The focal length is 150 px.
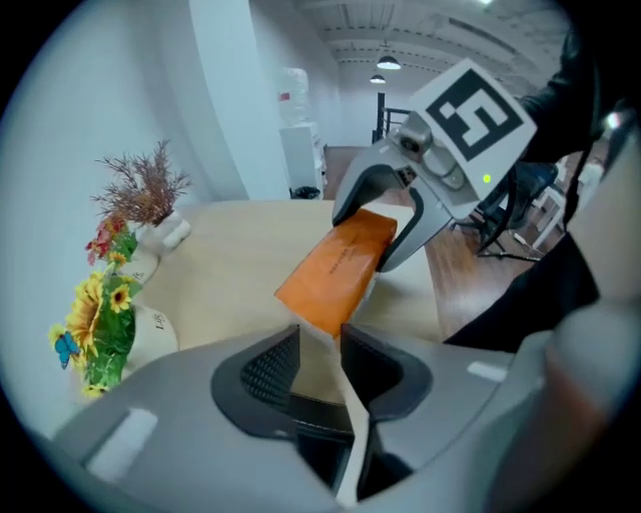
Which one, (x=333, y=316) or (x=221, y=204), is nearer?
(x=333, y=316)

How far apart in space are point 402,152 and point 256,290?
0.266 m

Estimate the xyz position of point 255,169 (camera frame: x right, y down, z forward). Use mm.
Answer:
(-409, -544, 857)

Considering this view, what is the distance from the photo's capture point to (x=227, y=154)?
0.647m

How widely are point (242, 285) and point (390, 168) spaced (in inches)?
10.66

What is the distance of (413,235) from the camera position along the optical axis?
0.419 ft

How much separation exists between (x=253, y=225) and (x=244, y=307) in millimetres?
203

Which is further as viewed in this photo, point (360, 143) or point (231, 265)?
point (360, 143)

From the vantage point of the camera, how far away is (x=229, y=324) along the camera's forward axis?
0.660 feet

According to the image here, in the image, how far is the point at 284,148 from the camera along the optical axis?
119.3cm

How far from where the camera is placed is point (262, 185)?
967 millimetres

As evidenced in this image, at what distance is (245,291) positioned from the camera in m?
0.236

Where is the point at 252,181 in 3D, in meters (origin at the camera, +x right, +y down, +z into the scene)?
(-0.421, -0.459, 0.858)

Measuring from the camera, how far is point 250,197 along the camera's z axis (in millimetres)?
870

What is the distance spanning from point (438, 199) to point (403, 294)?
148mm

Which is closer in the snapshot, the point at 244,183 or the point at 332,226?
the point at 332,226

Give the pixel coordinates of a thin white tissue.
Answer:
(358, 425)

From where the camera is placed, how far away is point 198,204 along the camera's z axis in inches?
18.73
